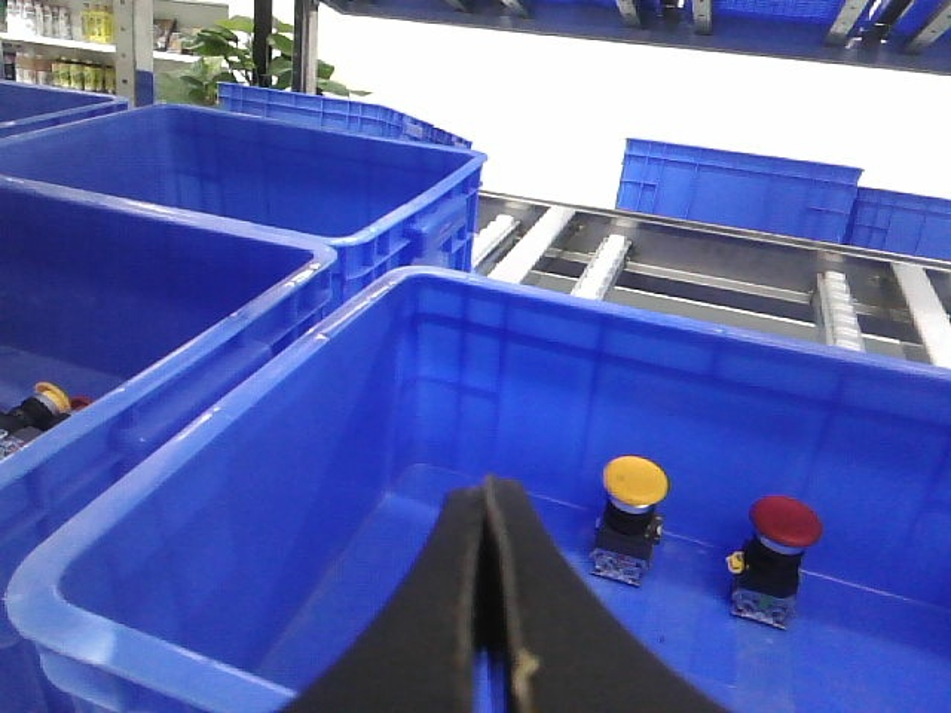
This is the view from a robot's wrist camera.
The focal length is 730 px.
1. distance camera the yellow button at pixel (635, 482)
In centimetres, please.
It's roughly 42.2 centimetres from the lens.
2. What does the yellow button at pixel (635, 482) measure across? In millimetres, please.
37 millimetres
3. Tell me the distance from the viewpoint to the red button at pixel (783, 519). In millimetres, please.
The camera is 407 millimetres from the red button at pixel (783, 519).
